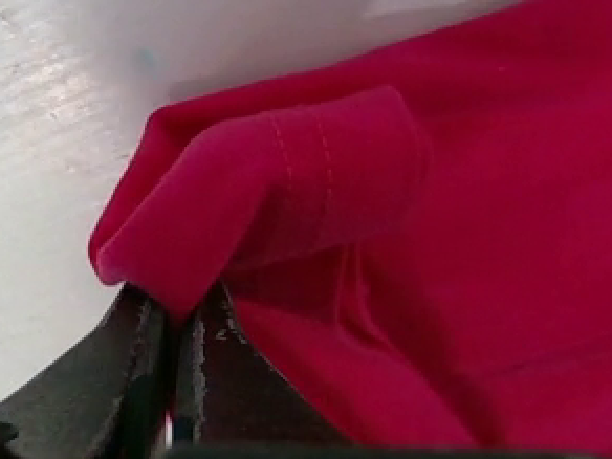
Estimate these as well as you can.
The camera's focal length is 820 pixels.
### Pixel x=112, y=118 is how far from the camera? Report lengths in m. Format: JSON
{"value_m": 0.16}

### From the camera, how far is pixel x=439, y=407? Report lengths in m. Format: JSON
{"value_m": 0.20}

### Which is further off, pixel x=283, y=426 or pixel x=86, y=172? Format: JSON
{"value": "pixel x=86, y=172"}

